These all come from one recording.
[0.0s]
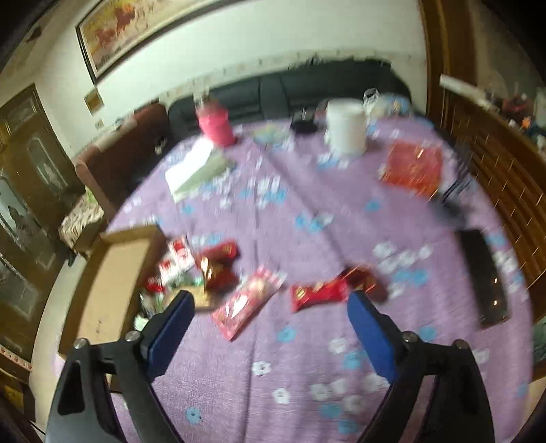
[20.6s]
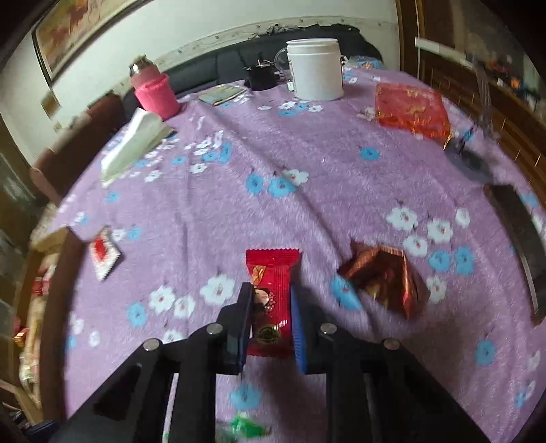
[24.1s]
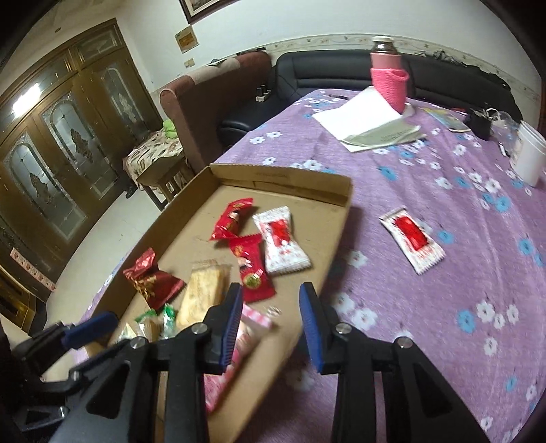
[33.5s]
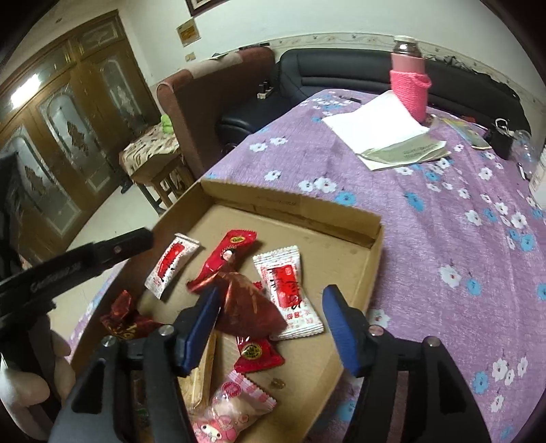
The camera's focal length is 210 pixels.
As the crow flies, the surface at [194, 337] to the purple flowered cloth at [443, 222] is 242 mm.
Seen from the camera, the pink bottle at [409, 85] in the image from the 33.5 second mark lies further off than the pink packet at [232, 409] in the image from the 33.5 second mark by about 142 mm.
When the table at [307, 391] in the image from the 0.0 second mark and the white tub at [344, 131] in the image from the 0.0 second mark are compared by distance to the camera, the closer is the table.
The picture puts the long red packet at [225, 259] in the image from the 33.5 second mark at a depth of 175 mm.
